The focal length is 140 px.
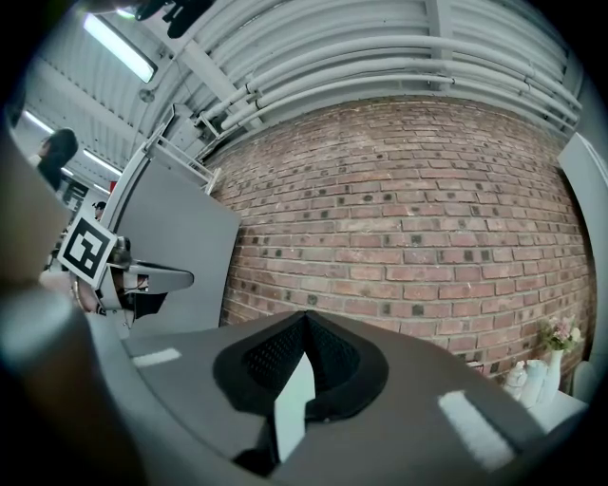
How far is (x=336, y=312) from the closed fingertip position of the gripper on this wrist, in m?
0.420

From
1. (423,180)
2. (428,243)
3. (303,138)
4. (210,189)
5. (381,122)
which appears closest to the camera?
(428,243)

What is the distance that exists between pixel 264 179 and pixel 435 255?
3.104 feet

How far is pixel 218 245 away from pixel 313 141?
2.638 feet

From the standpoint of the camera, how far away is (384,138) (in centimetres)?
59.7

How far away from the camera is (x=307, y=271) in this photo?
550mm

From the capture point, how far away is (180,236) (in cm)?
43.1

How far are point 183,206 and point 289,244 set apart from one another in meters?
0.452

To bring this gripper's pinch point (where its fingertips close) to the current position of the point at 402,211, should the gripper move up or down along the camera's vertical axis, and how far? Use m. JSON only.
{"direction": "up", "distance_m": 0.163}

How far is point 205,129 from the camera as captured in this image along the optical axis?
1204mm

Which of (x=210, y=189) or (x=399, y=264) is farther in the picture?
(x=210, y=189)

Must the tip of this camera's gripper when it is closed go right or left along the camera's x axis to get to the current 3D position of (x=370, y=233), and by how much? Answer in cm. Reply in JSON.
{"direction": "right", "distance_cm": 24.1}

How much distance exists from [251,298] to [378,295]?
535 millimetres

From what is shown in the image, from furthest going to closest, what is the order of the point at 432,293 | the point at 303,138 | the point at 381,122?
the point at 303,138 > the point at 381,122 > the point at 432,293

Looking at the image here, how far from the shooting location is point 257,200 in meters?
0.809

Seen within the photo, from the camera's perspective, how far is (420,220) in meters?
0.432

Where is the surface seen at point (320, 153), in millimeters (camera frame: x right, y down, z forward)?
(82, -492, 730)

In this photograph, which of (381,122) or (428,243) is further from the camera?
(381,122)

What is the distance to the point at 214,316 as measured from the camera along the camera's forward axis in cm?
55.0

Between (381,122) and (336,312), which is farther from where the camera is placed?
(381,122)

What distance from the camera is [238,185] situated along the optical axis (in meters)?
0.968

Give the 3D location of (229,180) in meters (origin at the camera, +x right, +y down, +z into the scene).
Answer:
(-0.639, -0.502, 1.065)

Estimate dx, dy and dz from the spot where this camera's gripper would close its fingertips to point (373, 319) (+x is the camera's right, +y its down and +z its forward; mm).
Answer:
(226, 202, 298)

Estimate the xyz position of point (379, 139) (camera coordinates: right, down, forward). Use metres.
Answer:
(0.382, -0.529, 0.606)

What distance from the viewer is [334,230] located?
1.830 feet

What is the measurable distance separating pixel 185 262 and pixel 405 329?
797 mm

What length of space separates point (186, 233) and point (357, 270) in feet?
2.121
